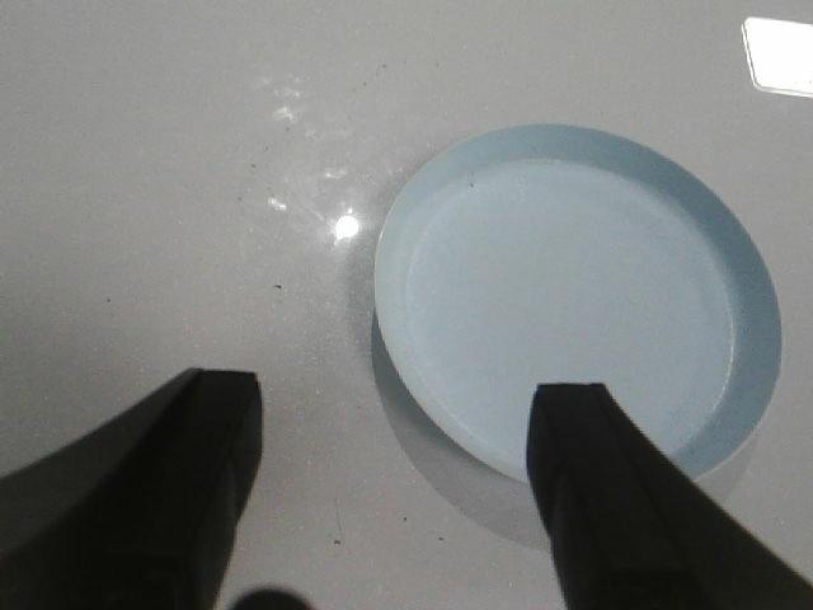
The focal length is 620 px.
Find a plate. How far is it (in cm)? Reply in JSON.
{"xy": [549, 253], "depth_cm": 31.1}
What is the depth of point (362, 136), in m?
0.33
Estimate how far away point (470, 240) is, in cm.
31.1
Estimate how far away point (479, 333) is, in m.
0.29
